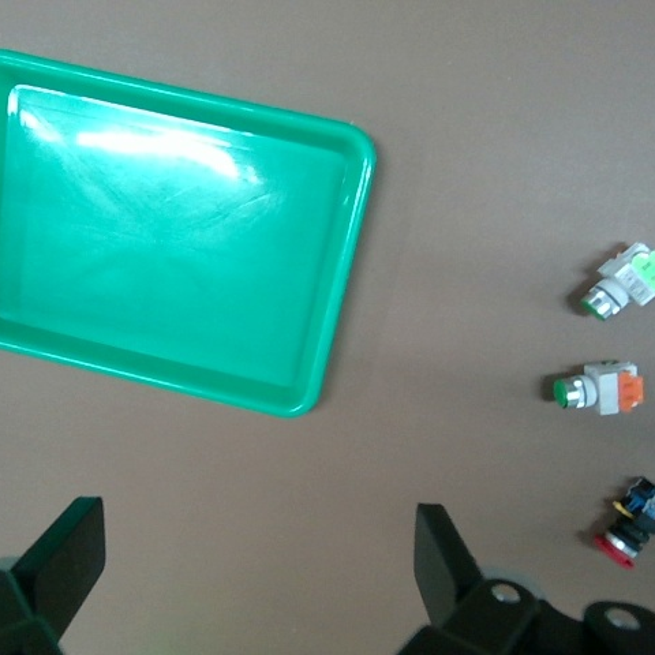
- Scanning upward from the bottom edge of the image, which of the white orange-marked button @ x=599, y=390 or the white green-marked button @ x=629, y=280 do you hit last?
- the white green-marked button
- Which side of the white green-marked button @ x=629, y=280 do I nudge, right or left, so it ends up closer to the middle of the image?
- right
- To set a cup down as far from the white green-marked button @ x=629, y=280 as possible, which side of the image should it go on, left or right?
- left
